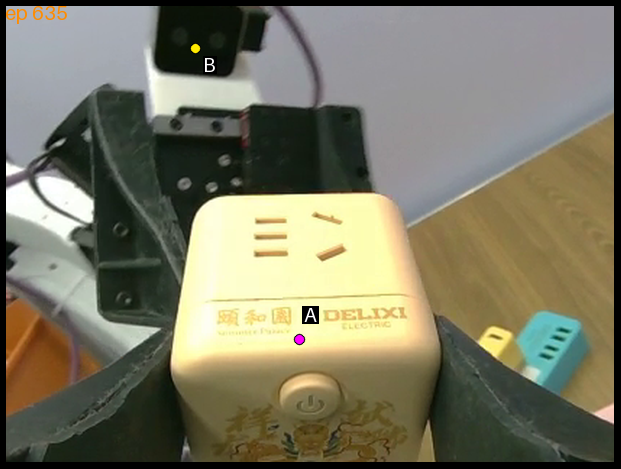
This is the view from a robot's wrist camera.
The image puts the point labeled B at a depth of 285 mm.
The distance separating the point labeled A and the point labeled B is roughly 211 mm.
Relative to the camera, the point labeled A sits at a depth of 113 mm.
